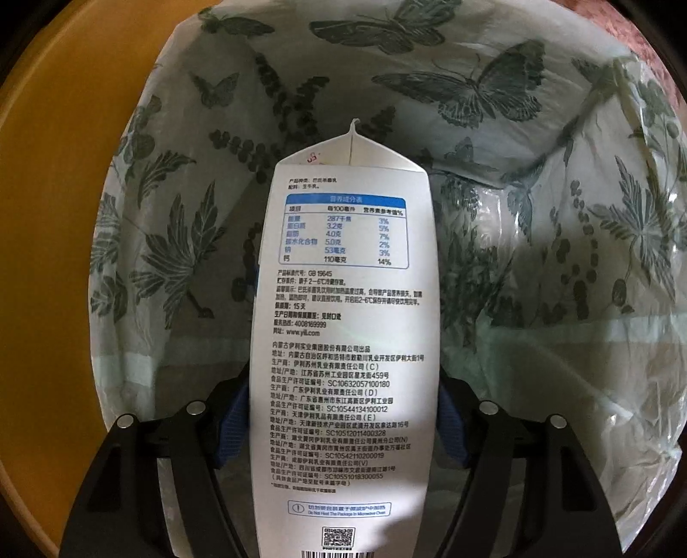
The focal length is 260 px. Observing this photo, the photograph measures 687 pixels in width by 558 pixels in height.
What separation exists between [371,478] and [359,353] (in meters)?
0.045

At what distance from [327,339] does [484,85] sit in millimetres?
180

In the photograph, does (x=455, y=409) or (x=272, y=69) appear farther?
(x=272, y=69)

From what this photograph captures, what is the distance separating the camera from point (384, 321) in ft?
0.294

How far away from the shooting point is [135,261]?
0.269ft

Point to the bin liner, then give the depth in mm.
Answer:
(494, 90), 115 mm

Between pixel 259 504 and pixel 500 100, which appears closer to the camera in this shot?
pixel 259 504

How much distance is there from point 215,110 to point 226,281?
97 mm

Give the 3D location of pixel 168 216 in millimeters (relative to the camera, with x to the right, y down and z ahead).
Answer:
(-76, -32, 96)

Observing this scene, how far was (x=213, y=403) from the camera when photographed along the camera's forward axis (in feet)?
0.254

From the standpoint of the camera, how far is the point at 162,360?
0.096 meters

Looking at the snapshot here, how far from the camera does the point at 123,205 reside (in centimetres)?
7.3

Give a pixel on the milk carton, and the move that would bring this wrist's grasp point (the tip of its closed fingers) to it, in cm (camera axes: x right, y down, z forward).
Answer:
(348,326), offset (0.3, -2.2, -4.1)

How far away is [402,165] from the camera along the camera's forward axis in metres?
0.105

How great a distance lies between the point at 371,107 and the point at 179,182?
0.144 m

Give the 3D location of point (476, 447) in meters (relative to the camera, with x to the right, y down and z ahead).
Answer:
(0.039, 0.046, 0.059)

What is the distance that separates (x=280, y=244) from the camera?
0.321ft

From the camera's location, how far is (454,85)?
127 millimetres

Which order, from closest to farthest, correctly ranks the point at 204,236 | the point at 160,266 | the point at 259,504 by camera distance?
the point at 259,504 < the point at 160,266 < the point at 204,236
